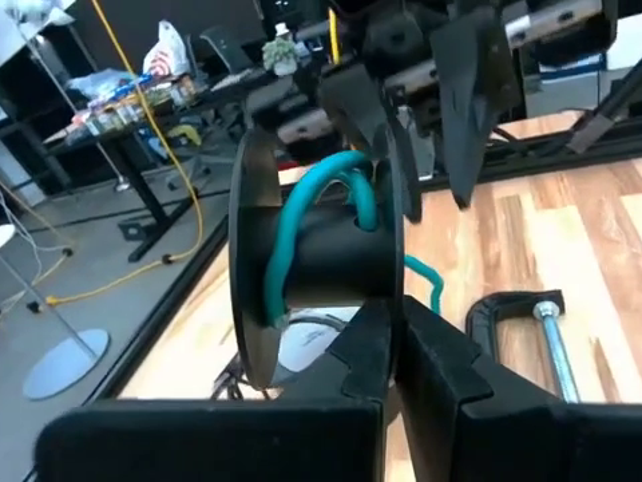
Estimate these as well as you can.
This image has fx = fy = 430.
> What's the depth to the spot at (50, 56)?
It's about 3.743 m away.
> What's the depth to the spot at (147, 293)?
It's about 2.424 m away.
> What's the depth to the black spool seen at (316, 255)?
It's about 0.114 m away.
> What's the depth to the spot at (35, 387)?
It's about 2.036 m away.
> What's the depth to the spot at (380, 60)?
It's about 0.215 m away.
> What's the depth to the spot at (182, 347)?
It's about 0.515 m away.
